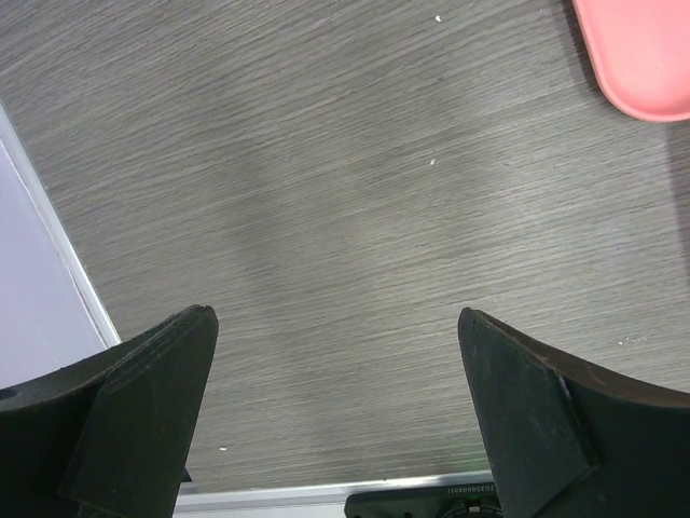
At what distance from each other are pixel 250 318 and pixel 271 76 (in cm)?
16.0

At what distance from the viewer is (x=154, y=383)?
100mm

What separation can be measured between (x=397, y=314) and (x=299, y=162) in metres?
0.11

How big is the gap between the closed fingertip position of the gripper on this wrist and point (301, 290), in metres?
0.14

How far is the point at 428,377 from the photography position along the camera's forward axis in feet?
0.93

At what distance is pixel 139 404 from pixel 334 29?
212 mm

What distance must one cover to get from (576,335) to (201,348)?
0.22 m

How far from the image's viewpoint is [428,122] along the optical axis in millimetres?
233

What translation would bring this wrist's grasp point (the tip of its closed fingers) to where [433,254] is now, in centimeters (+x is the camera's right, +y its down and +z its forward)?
(5.6, -2.3, 10.6)

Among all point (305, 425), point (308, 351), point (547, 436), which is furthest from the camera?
point (305, 425)

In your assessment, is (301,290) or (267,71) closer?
(267,71)

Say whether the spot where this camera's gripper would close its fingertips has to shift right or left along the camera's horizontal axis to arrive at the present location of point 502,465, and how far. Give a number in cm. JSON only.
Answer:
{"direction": "right", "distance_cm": 4.5}

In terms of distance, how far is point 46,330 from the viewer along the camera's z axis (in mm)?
354

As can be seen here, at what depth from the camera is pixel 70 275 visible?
331 millimetres

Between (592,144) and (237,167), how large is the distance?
0.664ft

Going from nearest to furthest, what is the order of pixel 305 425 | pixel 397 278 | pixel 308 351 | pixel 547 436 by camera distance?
pixel 547 436 → pixel 397 278 → pixel 308 351 → pixel 305 425

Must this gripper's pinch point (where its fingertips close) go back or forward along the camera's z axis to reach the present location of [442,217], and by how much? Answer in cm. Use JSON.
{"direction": "forward", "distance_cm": 9.8}

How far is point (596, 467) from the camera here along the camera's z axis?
0.229ft

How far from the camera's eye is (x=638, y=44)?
0.20m

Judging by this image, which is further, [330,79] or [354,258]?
[354,258]

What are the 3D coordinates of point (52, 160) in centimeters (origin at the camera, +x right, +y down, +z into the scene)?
(-20.8, -7.2, 29.7)

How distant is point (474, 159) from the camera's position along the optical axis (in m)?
0.23

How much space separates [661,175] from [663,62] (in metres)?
0.05

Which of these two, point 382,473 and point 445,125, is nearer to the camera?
point 445,125

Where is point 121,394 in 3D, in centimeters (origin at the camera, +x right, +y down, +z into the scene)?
(-4.5, 2.7, 8.5)

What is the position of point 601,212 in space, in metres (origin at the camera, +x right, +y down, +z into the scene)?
(0.138, -0.027, 0.227)

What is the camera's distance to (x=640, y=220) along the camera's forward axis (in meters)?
0.22
